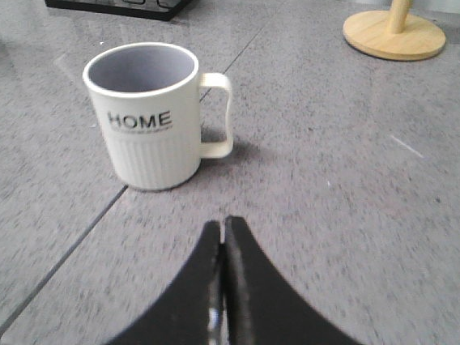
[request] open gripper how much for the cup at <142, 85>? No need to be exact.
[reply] Something like 10cm.
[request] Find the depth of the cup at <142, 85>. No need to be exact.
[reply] That's 33cm.
